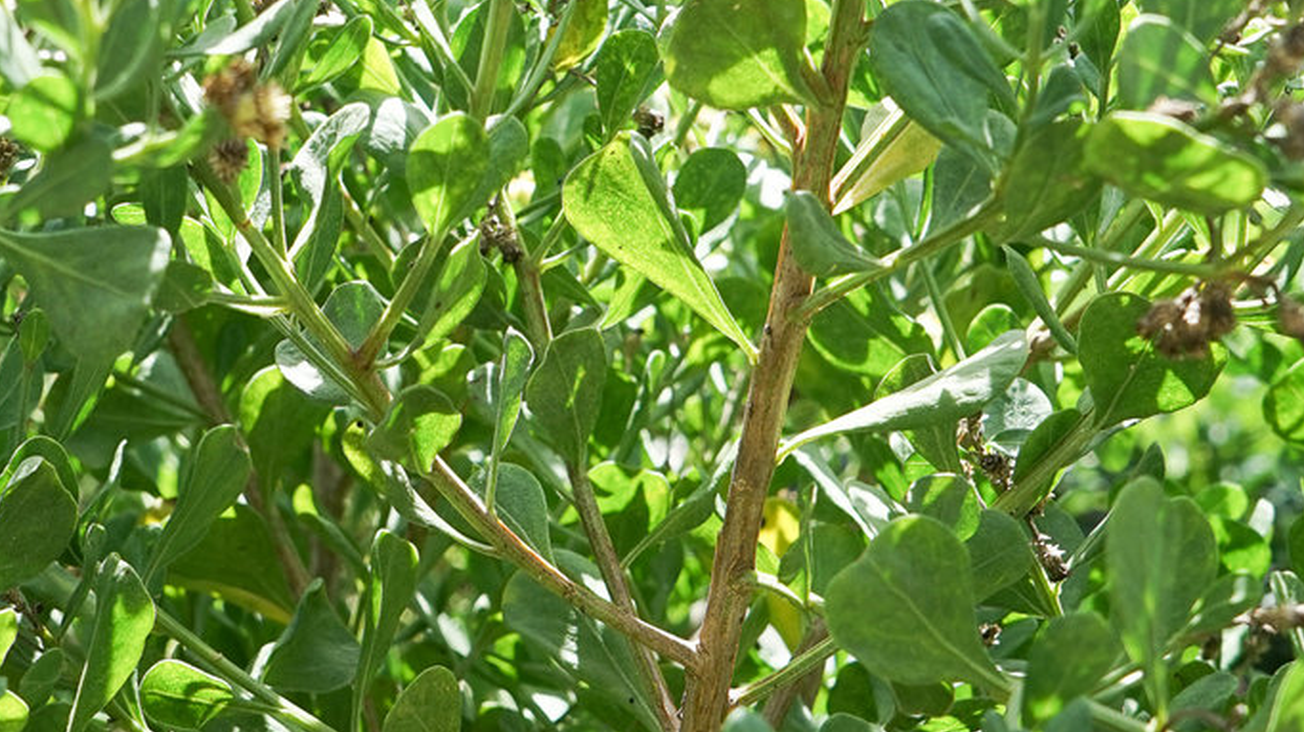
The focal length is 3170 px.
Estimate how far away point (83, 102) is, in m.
0.674
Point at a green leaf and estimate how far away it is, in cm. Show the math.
Pixel: (1159, 572)
Opposite edges: (1153, 484), (1159, 700)
Apparent size = √((1159 - 1153)² + (700 - 484)²) = 216 px
Actual size ≈ 4.7 cm
Distance = focal length · actual size / apparent size = 3170 · 4.7 / 216 = 69.0 cm
